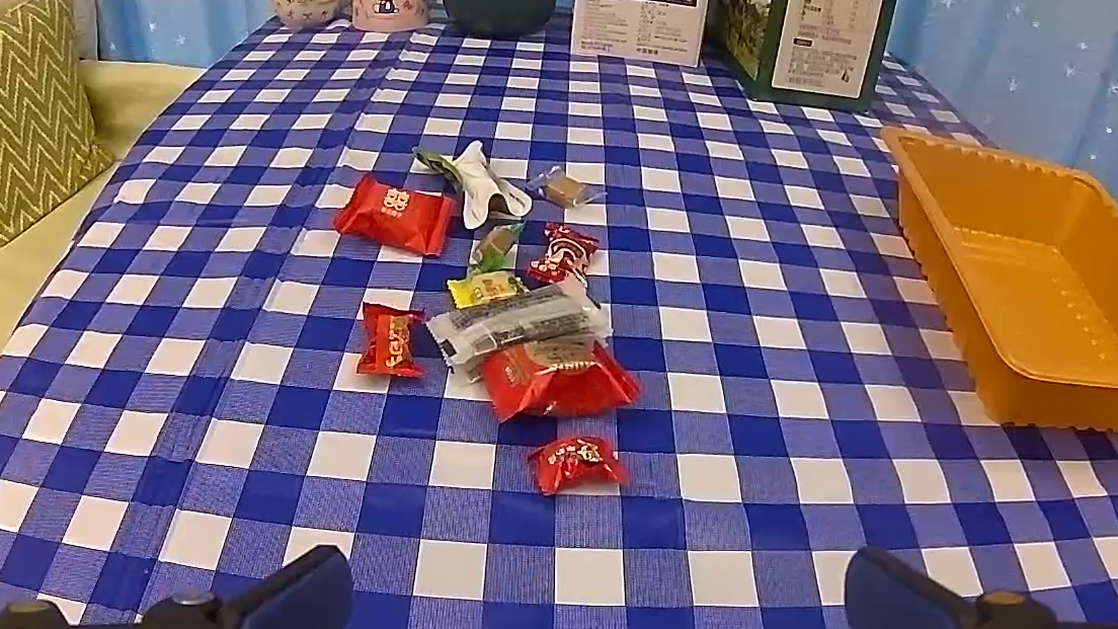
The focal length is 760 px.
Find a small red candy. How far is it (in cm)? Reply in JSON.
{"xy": [567, 462], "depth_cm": 32.1}
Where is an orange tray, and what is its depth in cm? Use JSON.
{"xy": [1073, 325], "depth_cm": 47.4}
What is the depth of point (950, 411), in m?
0.392
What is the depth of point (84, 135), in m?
1.032
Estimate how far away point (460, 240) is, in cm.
45.8
